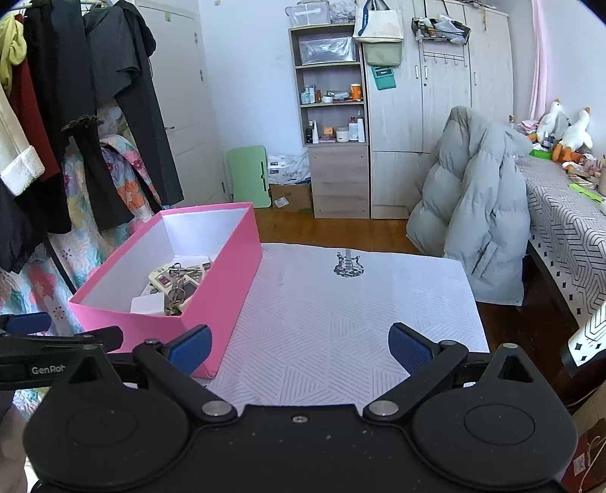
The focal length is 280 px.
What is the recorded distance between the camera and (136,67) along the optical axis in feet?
2.43

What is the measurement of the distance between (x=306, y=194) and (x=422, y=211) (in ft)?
4.48

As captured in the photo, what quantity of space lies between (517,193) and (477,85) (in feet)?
4.57

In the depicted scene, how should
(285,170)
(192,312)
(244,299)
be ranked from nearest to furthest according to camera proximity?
(192,312) → (244,299) → (285,170)

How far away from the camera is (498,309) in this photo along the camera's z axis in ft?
3.17

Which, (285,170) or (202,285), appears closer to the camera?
(202,285)

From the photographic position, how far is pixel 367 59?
143.5 centimetres

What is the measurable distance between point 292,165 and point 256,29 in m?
1.26

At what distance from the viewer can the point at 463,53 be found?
49.26 inches

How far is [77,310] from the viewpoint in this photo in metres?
0.28

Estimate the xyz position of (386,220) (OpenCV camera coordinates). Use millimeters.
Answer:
(694, -352, 2152)

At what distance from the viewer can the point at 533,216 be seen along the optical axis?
0.65 meters

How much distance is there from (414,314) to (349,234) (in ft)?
5.59

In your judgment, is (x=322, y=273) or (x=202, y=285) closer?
(x=202, y=285)

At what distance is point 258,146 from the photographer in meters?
2.34

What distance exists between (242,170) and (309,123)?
32.45 inches

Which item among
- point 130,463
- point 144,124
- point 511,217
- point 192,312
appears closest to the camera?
point 130,463

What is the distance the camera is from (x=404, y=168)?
1879 mm

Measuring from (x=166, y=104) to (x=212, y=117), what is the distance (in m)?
0.64

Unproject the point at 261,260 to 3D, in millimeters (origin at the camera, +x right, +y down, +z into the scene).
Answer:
(-66, -8, 513)

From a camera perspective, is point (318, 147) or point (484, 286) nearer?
point (484, 286)

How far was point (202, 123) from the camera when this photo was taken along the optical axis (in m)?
2.09

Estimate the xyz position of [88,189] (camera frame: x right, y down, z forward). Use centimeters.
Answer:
(-80.5, -29.1, 83.9)
